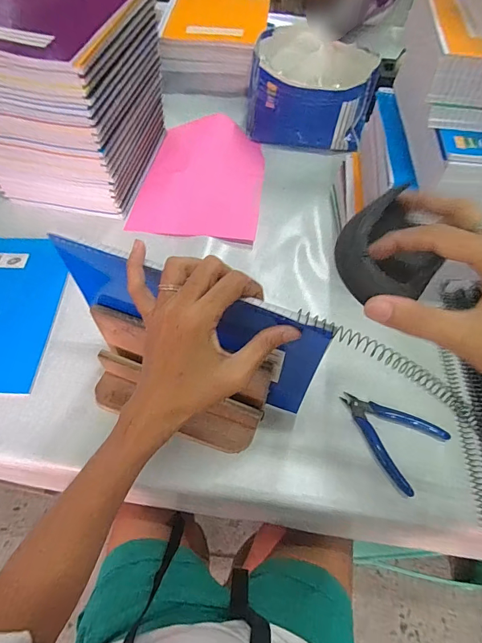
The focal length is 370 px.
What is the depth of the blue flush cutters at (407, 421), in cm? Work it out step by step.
Opposite edges: (343, 393), (412, 497)
Physical size ≈ 15.0 cm
Apparent size = √((412 - 343)² + (497 - 393)²) = 125 px
Distance from the camera = focal length × physical size / apparent size = 370 × 15.0 / 125 = 44.4 cm
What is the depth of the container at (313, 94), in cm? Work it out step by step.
Opposite edges: (248, 86), (376, 86)
Physical size ≈ 24.6 cm
Apparent size = 376 - 248 = 128 px
Distance from the camera = focal length × physical size / apparent size = 370 × 24.6 / 128 = 71.1 cm
